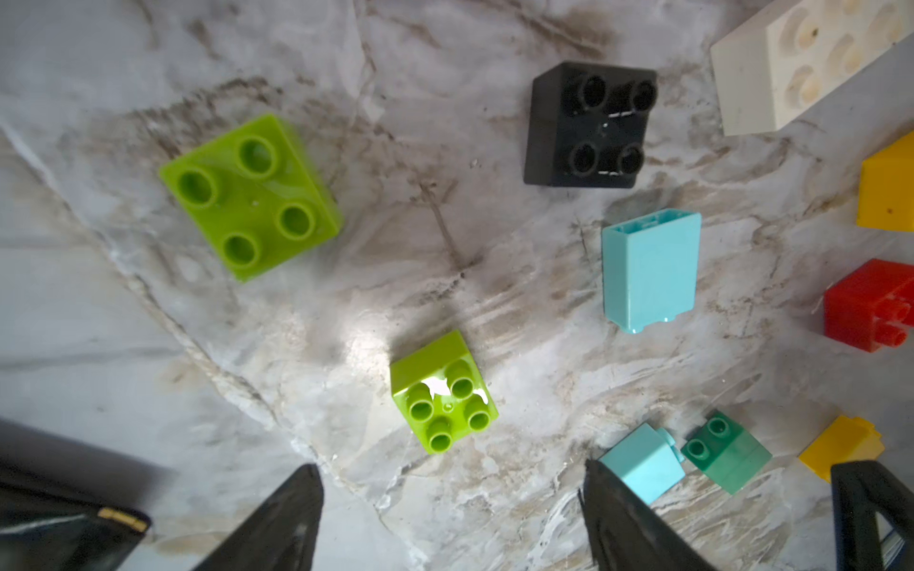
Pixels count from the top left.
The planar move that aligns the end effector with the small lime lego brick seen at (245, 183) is 53 millimetres left and 75 millimetres up.
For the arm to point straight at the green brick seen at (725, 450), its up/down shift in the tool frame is 60 millimetres down.
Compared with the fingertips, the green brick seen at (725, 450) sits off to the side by 149 millimetres right.
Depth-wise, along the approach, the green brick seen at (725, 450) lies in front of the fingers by 58 millimetres.
